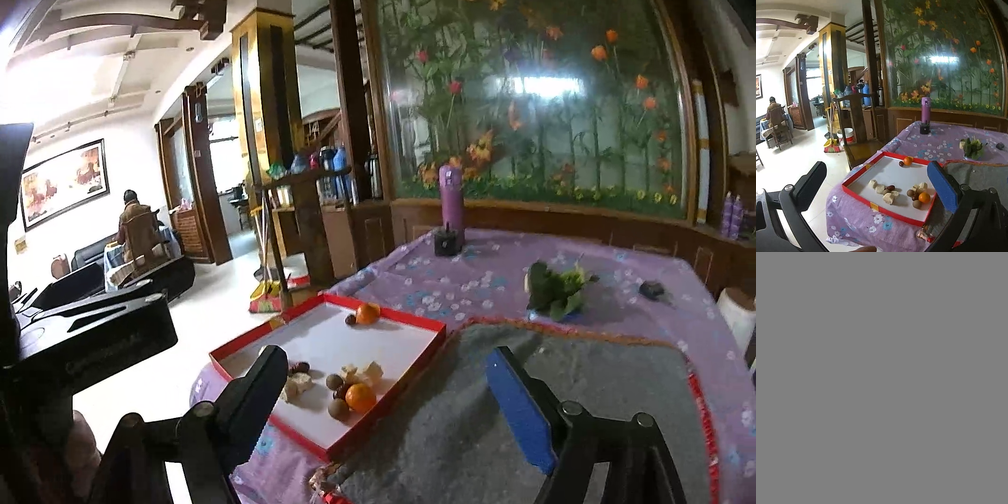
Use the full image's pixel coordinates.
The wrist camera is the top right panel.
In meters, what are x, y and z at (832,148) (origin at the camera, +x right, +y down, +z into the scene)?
(-0.901, 0.406, 2.007)

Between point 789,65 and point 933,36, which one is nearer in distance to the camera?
point 933,36

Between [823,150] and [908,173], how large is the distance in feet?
6.654

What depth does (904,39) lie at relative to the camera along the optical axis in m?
1.348

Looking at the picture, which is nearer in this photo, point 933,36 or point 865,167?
point 865,167

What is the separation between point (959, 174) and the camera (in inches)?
13.60

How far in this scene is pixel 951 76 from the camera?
1275 mm

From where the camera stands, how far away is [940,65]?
128.2cm

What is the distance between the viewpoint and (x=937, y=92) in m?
1.440

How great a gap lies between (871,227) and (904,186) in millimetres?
168

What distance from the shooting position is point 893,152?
55.2 centimetres

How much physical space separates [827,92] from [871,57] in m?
1.128

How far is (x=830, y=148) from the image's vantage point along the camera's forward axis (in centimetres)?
200.6

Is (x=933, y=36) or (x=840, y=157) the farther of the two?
(x=840, y=157)

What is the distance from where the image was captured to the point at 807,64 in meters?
3.891

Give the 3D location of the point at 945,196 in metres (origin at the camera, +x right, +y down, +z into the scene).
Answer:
(0.048, 0.051, 0.069)

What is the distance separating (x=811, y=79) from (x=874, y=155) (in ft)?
16.959
